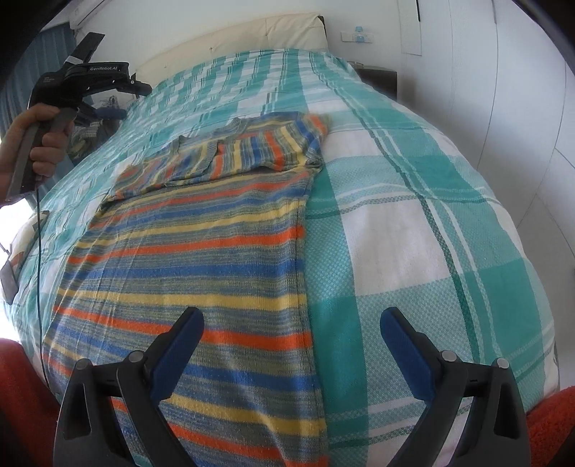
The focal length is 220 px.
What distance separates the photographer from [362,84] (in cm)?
53.8

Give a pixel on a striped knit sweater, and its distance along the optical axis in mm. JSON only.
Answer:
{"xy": [201, 258], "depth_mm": 180}

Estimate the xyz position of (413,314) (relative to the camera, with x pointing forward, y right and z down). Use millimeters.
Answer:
(125, 82, 45)

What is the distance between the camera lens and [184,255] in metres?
0.186

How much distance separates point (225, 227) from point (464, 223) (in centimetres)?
22.3

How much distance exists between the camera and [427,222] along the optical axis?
0.533ft

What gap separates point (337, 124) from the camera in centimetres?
30.6

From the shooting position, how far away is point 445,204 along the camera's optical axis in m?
0.173

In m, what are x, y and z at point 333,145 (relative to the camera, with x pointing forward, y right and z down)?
(0.267, 0.058, -0.132)

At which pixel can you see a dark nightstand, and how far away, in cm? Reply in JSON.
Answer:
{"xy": [381, 77], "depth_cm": 111.9}

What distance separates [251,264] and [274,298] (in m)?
0.034

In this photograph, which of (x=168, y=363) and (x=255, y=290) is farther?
(x=255, y=290)

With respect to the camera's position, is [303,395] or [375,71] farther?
[375,71]

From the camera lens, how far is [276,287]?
0.510 feet

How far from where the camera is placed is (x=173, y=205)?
0.245 metres

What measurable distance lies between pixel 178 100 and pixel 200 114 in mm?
924

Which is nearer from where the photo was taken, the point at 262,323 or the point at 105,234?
the point at 262,323

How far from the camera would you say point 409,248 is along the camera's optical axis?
0.152 m

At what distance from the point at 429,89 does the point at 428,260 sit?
5.344ft
